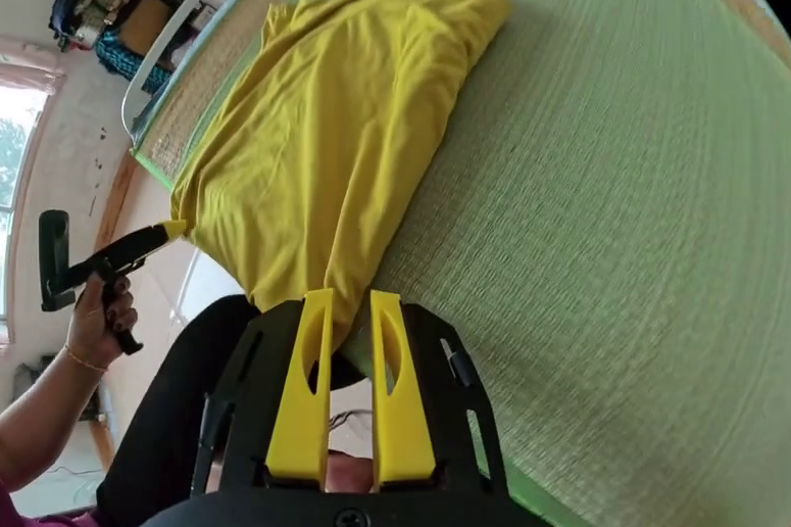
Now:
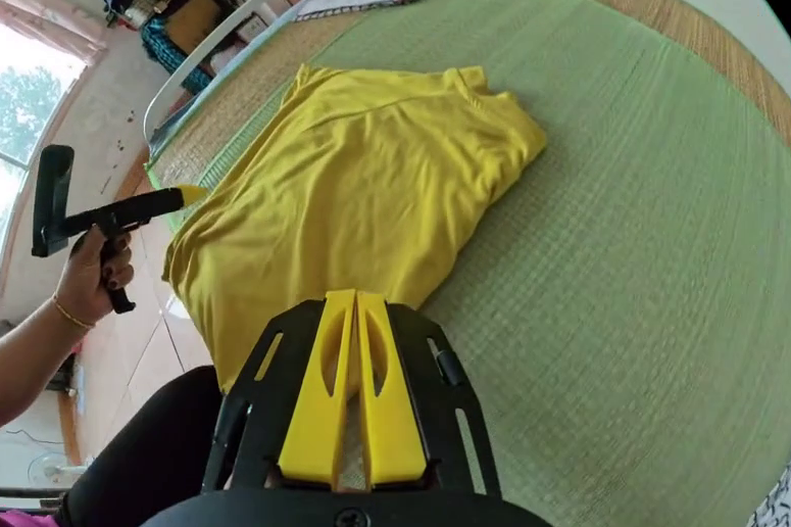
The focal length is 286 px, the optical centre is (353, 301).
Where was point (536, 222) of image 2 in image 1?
[527, 73]
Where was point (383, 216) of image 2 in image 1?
[383, 93]
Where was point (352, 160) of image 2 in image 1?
[342, 62]
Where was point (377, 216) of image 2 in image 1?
[377, 95]
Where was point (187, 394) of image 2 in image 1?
[213, 323]
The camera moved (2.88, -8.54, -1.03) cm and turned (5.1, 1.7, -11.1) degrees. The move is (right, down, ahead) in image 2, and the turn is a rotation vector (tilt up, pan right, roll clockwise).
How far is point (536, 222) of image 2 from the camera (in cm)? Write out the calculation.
Match in image 1: (527, 73)
Lens distortion: too large to triangulate
Depth ≈ 20.7 cm
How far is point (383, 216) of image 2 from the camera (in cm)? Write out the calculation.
Match in image 1: (383, 93)
Lens distortion: too large to triangulate
Depth ≈ 25.1 cm
